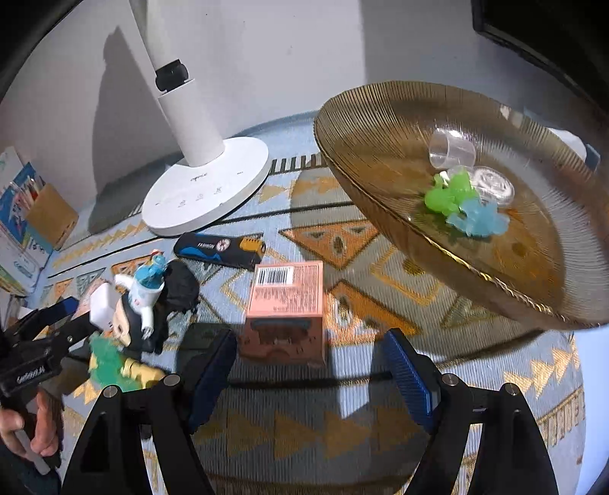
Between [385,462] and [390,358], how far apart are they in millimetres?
57

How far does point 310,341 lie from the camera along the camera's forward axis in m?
0.11

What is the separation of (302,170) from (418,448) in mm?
237

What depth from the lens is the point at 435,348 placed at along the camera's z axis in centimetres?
11.1

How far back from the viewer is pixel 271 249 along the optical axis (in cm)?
16.7

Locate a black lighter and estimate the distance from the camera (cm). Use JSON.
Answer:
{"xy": [219, 248], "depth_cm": 16.1}

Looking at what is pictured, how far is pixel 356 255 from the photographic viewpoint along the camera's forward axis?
15.2cm

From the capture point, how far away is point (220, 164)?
0.722ft

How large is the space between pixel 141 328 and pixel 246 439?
3.54 inches

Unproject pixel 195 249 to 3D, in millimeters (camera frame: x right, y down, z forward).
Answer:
(-86, -15, 165)

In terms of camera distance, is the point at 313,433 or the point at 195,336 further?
the point at 195,336

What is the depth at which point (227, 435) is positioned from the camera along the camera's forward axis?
101 millimetres

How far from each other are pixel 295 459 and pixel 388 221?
12.0cm

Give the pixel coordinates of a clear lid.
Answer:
(493, 185)

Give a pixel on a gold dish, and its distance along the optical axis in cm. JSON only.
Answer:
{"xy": [381, 152], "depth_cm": 18.4}

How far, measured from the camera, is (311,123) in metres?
0.26

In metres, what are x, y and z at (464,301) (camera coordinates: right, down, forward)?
(0.098, 0.020, 0.121)

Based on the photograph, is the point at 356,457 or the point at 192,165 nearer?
the point at 356,457

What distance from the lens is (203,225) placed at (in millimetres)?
185

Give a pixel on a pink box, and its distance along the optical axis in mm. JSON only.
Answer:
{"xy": [286, 301], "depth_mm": 121}

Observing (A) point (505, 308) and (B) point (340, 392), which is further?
(B) point (340, 392)

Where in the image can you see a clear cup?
(451,149)
